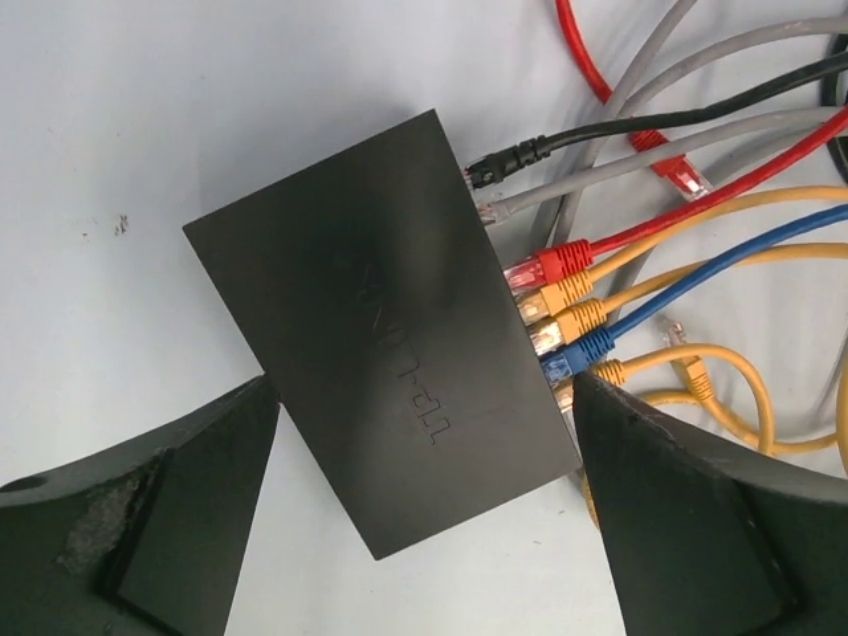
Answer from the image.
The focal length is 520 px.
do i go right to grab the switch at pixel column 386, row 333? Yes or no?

No

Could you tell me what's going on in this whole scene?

A flat black TP-Link box lies at an angle on a white surface, with several network cables in red, yellow, blue, grey and black plugged into one side. More cables and a couple of loose plugs are on the right. Two dark gripper fingers reach in from the bottom corners.

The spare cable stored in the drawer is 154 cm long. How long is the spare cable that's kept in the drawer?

154 cm

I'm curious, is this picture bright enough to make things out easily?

Yes, it's brightly lit.

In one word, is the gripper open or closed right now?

Open

